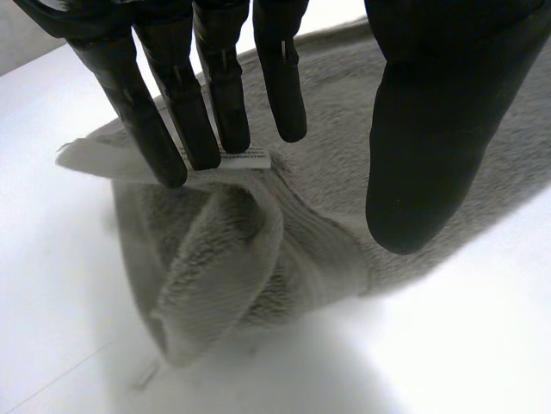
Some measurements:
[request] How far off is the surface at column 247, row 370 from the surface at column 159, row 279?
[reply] It's about 75 millimetres.
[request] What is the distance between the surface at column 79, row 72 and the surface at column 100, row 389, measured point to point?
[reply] Close to 428 millimetres.
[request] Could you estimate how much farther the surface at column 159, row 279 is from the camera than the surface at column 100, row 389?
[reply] It's 28 millimetres farther away.
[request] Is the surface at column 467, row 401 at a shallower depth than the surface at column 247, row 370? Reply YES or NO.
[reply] YES
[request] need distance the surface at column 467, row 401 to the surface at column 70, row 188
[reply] The distance is about 305 millimetres.
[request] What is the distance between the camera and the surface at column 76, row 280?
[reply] Close to 215 millimetres.
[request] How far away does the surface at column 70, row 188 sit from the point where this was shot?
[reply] Somewhere near 282 millimetres.
